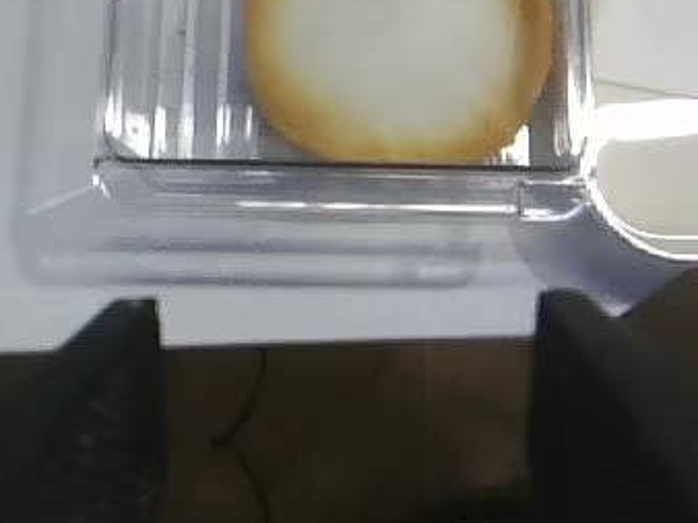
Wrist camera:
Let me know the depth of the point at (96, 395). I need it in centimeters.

About 9.4 cm from the camera.

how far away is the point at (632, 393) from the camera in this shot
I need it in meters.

The depth is 0.093 m.

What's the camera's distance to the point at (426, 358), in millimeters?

I'd estimate 1147 mm.

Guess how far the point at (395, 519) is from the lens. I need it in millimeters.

About 1112 mm.

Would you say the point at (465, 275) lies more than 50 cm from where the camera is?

No.

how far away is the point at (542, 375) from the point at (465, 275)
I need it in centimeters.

19.9 cm or so.

